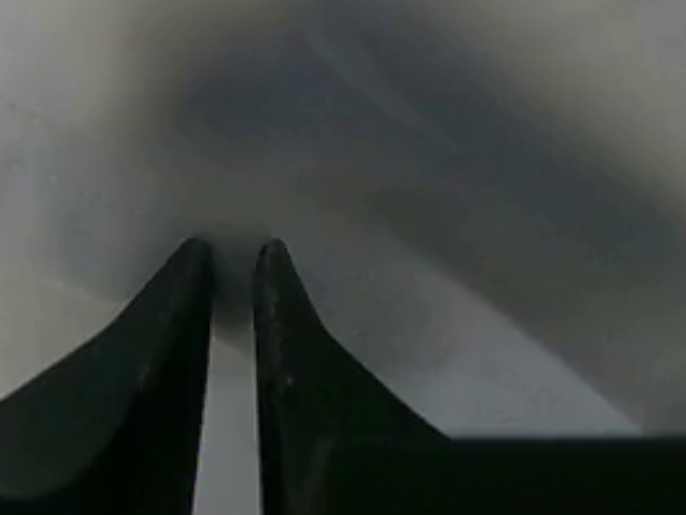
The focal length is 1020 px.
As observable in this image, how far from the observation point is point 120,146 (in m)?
0.145

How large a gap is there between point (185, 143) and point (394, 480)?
0.117m

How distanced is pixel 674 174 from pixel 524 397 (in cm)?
4.3

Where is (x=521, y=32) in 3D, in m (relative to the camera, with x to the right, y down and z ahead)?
(0.026, -0.033, 0.150)

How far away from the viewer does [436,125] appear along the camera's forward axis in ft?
0.506

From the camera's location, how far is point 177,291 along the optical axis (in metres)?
0.122

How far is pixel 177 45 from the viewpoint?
0.463 feet

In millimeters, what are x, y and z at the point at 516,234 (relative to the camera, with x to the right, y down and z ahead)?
(27, -4, 163)

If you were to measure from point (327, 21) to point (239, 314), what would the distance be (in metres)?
0.047

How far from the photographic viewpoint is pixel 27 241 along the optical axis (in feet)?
0.484

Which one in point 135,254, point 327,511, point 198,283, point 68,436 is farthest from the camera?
point 135,254

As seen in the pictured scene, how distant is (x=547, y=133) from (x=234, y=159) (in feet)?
0.159

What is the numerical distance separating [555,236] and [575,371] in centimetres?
2.4

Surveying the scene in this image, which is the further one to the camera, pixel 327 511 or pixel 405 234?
pixel 405 234

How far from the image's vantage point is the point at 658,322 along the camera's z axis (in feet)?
0.570

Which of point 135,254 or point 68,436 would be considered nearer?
point 68,436

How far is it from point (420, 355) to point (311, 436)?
0.087 m

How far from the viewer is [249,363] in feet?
0.537

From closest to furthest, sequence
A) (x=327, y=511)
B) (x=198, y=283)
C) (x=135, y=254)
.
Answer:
(x=327, y=511) → (x=198, y=283) → (x=135, y=254)

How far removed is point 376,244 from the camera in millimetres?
159

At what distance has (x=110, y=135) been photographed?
144 mm

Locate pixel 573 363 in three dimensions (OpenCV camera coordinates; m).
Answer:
(0.038, 0.017, 0.173)

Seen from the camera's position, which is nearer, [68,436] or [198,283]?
[68,436]
